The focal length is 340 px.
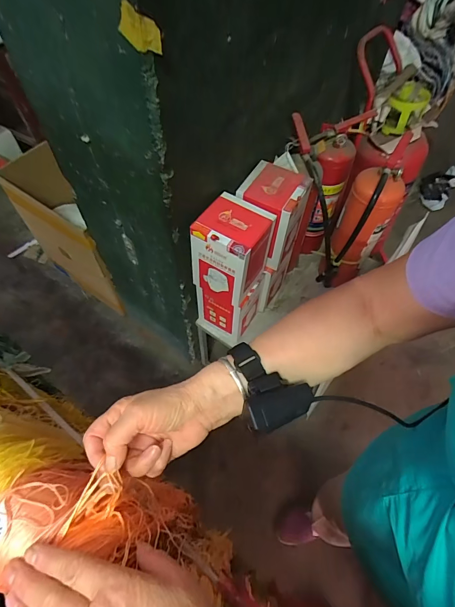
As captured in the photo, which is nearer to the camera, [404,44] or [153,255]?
[153,255]

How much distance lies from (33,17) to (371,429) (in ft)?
4.957

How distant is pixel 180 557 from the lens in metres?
0.335

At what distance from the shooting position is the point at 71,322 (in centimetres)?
165.0

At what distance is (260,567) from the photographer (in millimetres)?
1149

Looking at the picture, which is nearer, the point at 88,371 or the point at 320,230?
the point at 320,230

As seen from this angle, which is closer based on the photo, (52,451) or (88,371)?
(52,451)

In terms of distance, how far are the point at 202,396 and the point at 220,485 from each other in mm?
1055

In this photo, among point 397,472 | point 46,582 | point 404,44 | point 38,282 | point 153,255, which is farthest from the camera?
point 38,282

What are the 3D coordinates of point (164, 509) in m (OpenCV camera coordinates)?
(-0.071, 0.233, 0.382)

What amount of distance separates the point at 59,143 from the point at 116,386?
0.970 m

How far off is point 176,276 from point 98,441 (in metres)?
0.628

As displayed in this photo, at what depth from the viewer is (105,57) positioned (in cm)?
51.1

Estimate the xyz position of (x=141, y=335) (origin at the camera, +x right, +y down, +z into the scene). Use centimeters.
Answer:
(-40.6, 15.0, 159.3)

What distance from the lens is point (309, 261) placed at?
132.2 centimetres

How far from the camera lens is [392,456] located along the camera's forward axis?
0.444 m

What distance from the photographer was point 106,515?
0.312m

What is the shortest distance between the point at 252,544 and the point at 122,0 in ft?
4.744

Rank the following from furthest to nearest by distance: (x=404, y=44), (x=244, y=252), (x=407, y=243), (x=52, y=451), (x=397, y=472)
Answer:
(x=404, y=44) → (x=407, y=243) → (x=244, y=252) → (x=397, y=472) → (x=52, y=451)

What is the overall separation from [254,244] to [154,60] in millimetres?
380

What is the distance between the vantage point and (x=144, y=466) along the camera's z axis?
32.7 centimetres

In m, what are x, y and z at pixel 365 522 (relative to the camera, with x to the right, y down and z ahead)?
(0.207, 0.329, 0.509)

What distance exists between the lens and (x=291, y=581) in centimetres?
113.3
